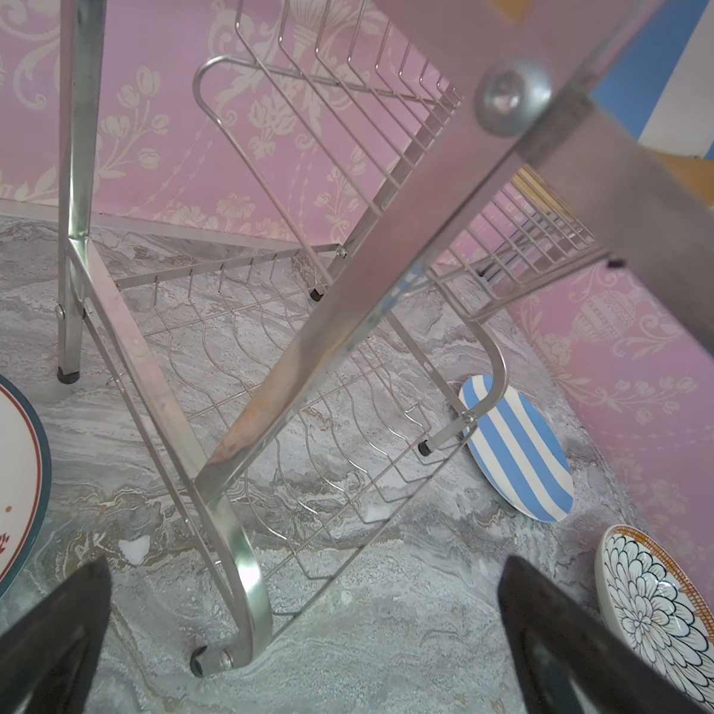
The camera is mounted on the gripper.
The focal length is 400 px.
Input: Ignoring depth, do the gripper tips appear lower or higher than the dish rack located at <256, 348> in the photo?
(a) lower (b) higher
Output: a
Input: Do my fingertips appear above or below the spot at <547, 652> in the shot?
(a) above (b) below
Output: a
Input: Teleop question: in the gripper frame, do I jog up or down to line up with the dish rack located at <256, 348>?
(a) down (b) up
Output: a
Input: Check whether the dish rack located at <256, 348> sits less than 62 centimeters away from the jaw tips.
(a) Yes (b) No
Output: a
